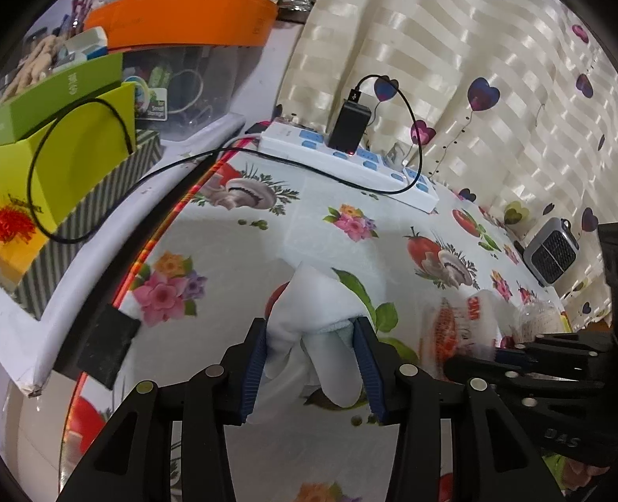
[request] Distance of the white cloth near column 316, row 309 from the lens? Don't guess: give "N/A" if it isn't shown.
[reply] ~10.8 centimeters
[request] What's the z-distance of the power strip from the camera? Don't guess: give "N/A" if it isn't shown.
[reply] ~28.9 centimeters
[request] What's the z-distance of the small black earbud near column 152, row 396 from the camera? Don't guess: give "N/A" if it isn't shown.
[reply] N/A
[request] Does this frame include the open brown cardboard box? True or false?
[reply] false
